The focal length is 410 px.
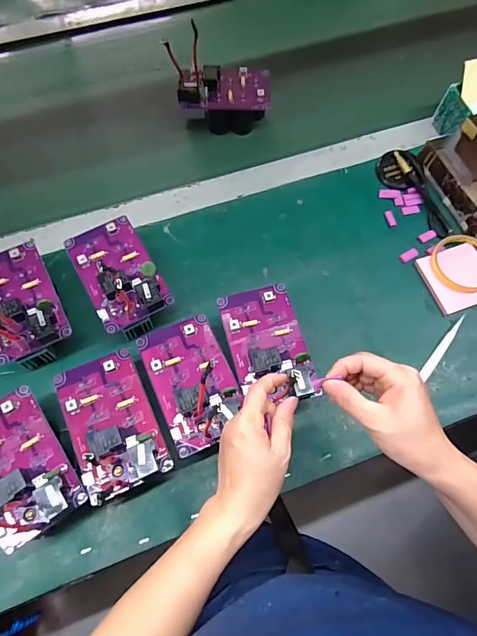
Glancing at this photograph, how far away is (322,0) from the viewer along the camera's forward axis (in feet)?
2.644

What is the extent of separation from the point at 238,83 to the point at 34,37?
0.423 metres

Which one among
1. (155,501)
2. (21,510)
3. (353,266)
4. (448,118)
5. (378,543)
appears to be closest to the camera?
(21,510)

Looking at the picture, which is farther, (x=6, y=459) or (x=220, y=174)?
(x=220, y=174)

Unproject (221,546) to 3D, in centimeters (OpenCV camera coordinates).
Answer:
(-1.2, 16.9, 30.3)

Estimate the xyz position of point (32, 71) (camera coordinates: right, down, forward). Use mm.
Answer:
(-360, -430, 728)

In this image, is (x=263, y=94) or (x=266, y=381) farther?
(x=263, y=94)

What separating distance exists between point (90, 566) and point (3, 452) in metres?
0.145

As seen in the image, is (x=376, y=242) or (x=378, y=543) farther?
(x=378, y=543)

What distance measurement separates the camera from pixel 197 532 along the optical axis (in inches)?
12.48

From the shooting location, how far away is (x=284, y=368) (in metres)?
0.450

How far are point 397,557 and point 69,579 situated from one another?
976mm

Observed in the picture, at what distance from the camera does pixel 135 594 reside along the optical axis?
0.297 meters

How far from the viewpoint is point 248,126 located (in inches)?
26.28

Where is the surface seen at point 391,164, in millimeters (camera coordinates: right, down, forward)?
(229, -230, 630)

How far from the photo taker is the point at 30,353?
0.457 metres

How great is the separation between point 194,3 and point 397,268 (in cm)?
65.2

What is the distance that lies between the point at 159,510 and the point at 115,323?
0.209 metres

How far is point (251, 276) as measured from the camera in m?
0.554

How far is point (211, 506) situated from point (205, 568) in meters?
0.044

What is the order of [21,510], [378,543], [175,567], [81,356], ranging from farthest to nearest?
[378,543] → [81,356] → [21,510] → [175,567]

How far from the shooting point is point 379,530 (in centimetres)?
112.4

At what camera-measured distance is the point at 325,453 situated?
1.552ft
